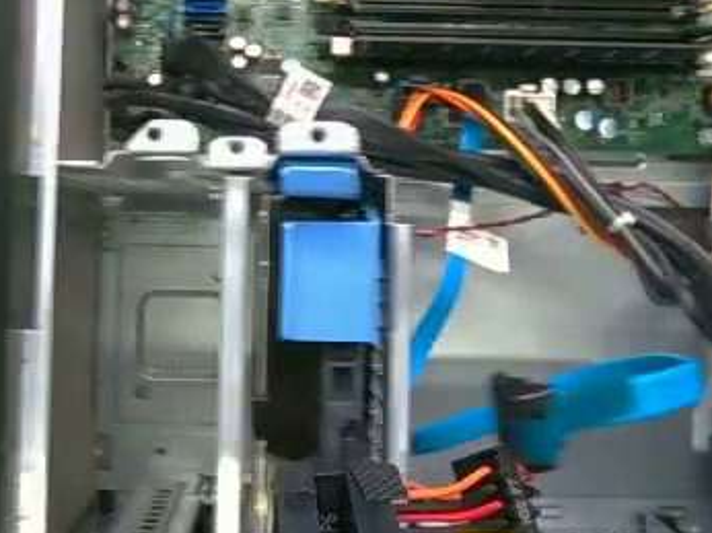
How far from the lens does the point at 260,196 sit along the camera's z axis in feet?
0.61

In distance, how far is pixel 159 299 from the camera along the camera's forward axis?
328mm

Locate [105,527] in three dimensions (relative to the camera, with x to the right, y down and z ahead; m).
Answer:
(-0.086, 0.089, 0.282)

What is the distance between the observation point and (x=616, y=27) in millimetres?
321

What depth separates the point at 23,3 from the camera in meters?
0.16

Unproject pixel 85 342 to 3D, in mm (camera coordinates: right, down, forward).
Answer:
(-102, 29, 304)

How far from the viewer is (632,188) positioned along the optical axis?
0.33 meters

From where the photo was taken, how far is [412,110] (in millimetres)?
285

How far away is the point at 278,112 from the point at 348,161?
79mm

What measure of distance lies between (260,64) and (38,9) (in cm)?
15.7

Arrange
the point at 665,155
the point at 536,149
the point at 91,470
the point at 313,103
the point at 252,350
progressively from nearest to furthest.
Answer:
the point at 252,350 < the point at 313,103 < the point at 536,149 < the point at 91,470 < the point at 665,155

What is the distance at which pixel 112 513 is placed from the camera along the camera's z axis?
30.7 cm

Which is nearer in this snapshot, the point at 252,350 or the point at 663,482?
the point at 252,350

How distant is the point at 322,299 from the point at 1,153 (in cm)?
7.4

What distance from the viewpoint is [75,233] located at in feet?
0.91

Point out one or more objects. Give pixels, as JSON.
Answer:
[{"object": "blue data cable", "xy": [573, 404]}]

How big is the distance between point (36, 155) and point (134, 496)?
7.23 inches

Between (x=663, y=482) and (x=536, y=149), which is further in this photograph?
(x=663, y=482)
